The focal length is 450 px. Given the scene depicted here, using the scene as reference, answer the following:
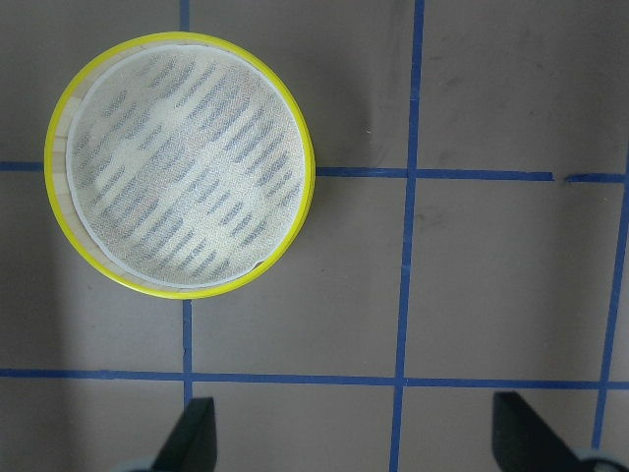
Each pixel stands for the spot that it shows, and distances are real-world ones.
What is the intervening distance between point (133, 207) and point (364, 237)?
0.237 meters

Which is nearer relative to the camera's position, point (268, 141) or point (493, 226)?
point (268, 141)

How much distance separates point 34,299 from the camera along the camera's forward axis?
0.513 meters

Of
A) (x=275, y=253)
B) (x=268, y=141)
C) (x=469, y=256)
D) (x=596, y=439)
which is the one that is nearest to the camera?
(x=275, y=253)

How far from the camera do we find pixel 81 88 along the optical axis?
1.200ft

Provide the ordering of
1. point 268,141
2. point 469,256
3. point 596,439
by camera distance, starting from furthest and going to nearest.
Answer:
point 596,439 > point 469,256 > point 268,141

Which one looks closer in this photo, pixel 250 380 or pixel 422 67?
pixel 422 67

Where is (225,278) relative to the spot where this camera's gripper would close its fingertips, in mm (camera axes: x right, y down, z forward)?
(-96, -19, 249)

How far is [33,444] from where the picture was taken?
1.774 feet

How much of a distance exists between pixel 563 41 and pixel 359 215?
0.277 m

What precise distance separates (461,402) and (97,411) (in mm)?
427

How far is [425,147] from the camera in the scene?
1.592ft

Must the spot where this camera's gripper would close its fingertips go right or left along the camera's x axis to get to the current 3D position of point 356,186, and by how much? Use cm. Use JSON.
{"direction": "right", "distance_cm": 2.8}

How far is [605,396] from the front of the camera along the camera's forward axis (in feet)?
1.734

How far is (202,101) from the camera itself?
0.394 metres

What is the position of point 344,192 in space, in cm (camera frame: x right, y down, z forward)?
(2.6, -4.4, 49.3)

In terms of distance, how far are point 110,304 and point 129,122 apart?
0.223 meters

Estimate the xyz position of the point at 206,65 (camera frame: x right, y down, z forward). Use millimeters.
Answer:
(-97, -143, 388)

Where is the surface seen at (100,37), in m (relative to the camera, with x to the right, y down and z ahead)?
(-0.228, -0.202, 0.469)

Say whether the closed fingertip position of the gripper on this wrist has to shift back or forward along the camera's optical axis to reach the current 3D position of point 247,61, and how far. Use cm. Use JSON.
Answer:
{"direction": "forward", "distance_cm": 19.8}

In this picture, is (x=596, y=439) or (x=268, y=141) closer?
(x=268, y=141)

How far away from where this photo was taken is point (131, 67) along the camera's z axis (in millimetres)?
380

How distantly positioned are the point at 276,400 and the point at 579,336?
0.356 metres

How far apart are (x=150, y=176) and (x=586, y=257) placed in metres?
0.464

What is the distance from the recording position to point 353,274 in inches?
19.96

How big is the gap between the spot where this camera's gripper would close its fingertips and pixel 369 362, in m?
0.377

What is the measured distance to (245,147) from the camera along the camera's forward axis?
40.0 centimetres
